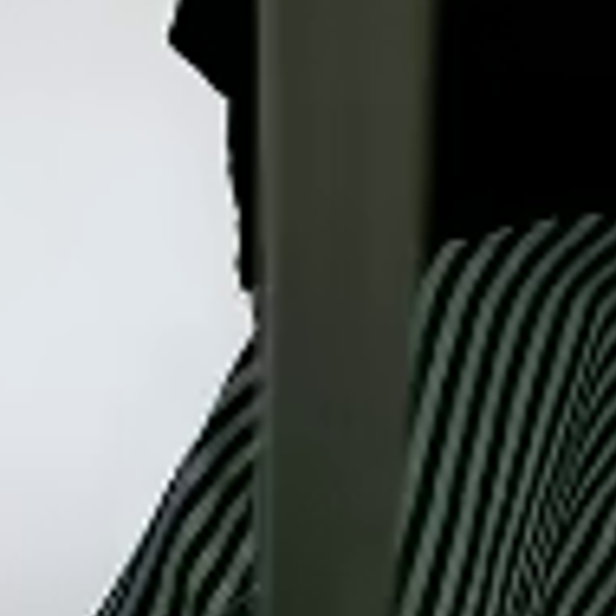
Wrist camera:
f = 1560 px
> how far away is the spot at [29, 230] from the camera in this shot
Around 415mm.
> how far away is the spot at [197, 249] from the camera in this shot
Around 419mm.
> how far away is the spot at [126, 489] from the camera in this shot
Around 422mm.
